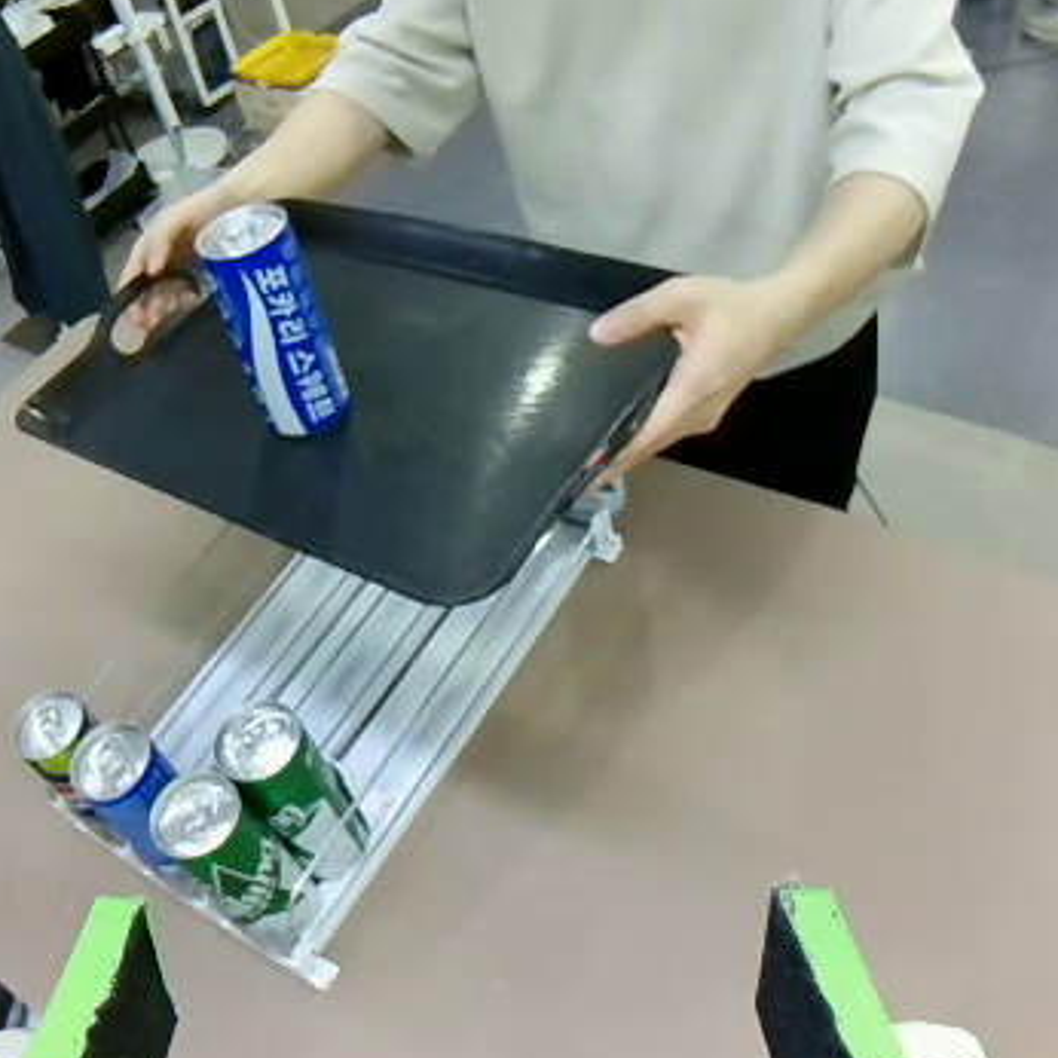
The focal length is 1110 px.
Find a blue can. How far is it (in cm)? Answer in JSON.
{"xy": [258, 279], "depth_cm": 58.2}
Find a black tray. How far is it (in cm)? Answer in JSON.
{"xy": [490, 408], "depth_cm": 62.7}
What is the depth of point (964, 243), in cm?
236.3
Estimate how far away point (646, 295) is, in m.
0.611
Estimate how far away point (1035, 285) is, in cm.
222.2
